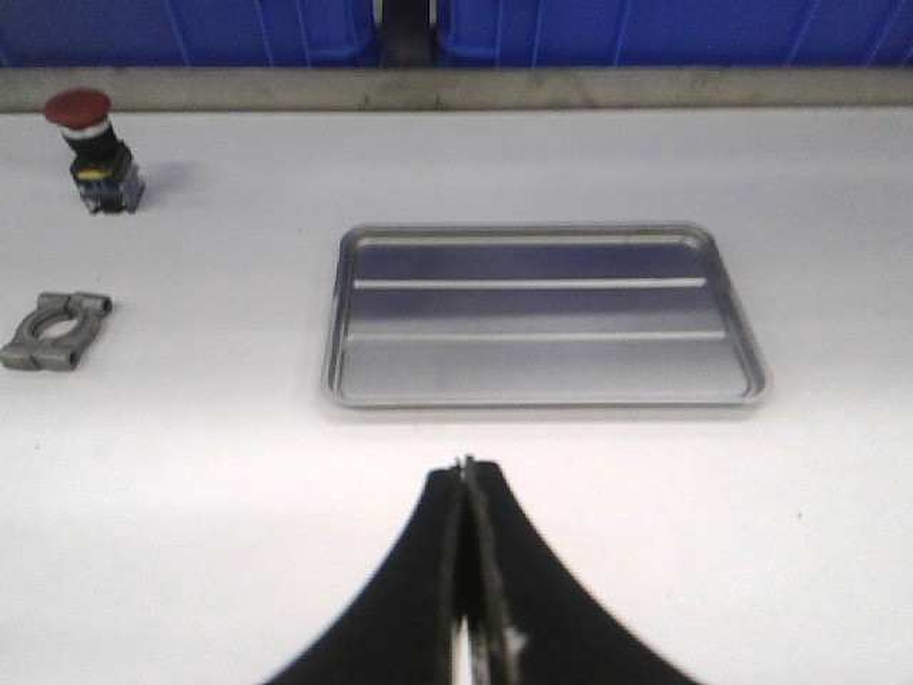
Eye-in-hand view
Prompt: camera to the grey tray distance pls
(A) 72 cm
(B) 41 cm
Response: (B) 41 cm

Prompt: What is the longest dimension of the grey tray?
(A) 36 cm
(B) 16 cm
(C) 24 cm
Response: (C) 24 cm

